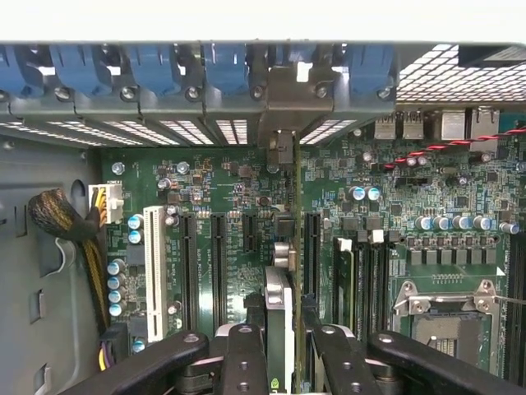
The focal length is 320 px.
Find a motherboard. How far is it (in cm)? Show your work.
Pixel: (404, 244)
Opposite edges: (107, 232), (509, 256)
Size in the image = √((509 − 107)² + (256 − 232)²) = 403 px
Physical size ≈ 27.5 cm
Depth = focal length × physical size / size in the image = 320 × 27.5 / 403 = 21.8 cm
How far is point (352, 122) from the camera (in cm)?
12.3
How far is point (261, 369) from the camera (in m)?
0.082
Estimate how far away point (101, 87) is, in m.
0.094
